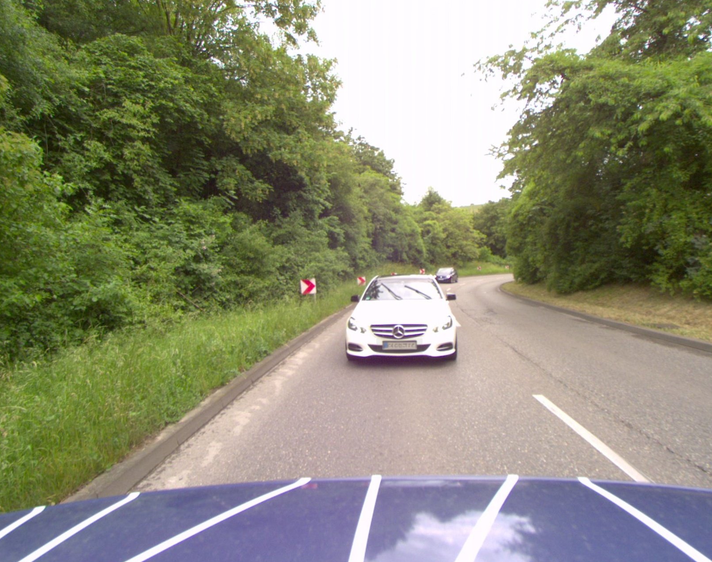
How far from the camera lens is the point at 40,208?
16.0ft

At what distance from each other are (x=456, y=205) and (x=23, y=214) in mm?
61504

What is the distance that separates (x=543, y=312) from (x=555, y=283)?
16.5ft

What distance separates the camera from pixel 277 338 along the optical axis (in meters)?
7.87

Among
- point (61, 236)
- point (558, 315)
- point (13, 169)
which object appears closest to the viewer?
point (13, 169)

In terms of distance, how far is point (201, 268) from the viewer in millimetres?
10234

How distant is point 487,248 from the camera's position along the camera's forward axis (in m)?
66.2

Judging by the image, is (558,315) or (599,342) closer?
(599,342)

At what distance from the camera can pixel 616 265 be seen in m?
14.3

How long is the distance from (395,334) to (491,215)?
74299mm

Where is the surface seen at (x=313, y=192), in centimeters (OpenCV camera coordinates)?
(-185, -397, 1821)

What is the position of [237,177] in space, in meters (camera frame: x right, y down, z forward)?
(-3.59, -3.17, 12.56)

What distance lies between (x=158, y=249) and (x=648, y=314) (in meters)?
12.7

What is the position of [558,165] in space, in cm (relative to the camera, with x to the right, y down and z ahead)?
(628, -355, 1204)

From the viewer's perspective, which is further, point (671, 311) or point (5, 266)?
point (671, 311)

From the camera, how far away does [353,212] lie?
25.8m

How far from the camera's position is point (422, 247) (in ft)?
151

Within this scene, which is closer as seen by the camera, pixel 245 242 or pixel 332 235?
pixel 245 242

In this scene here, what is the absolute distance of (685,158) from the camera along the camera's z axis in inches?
364

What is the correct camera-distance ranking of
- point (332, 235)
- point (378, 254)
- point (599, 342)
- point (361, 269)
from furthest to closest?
point (378, 254)
point (361, 269)
point (332, 235)
point (599, 342)

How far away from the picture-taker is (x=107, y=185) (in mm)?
8802

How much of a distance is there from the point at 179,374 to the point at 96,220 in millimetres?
4752

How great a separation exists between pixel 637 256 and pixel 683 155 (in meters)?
4.73
